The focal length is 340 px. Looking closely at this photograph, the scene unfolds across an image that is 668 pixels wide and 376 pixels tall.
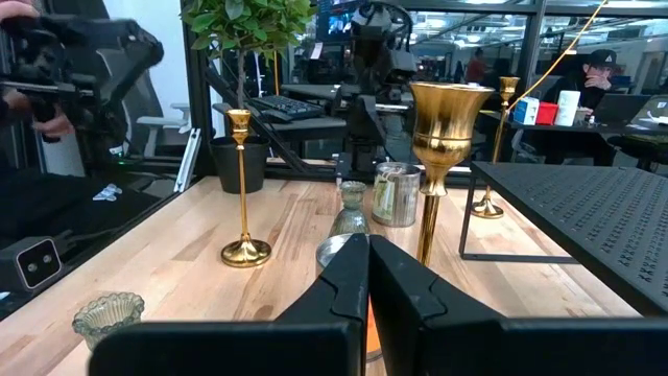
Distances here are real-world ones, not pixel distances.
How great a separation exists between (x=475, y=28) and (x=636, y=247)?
3.72 meters

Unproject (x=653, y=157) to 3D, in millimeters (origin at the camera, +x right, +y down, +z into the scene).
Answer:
(2309, -239, 2470)

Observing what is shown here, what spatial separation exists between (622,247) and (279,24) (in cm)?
56.5

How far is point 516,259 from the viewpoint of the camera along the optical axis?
48.1cm

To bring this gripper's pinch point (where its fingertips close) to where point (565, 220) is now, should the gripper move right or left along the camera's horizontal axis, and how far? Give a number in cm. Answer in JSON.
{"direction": "right", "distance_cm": 17.4}

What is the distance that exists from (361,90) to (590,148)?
2.49 m

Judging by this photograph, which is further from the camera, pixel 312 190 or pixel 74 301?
pixel 312 190

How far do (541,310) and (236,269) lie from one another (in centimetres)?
36.6

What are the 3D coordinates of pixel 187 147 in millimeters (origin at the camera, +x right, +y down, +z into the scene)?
(-334, -90, 730)

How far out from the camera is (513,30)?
332.2 centimetres

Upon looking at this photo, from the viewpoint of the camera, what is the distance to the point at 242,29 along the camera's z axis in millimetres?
541

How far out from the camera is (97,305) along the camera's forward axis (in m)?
0.23

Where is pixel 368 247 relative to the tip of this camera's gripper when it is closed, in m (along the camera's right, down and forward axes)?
(-0.003, -0.003, -0.015)

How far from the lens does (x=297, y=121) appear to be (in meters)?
1.19

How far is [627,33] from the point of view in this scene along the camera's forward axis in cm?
311.7

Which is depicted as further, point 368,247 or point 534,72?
point 534,72

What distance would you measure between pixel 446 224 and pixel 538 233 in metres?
0.15

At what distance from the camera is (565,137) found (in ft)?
7.67

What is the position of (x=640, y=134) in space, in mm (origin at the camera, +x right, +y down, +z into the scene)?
(2033, -376, 2273)

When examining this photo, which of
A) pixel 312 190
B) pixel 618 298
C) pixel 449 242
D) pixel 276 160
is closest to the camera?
pixel 618 298

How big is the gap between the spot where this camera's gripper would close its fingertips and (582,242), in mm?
211

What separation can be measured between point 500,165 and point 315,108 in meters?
0.94

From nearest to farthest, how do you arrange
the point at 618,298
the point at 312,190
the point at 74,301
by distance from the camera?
the point at 74,301
the point at 618,298
the point at 312,190

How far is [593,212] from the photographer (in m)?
0.29

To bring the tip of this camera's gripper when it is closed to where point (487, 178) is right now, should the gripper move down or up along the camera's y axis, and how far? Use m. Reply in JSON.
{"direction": "up", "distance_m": 0.032}

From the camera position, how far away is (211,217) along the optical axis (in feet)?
1.89

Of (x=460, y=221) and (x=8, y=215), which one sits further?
(x=460, y=221)
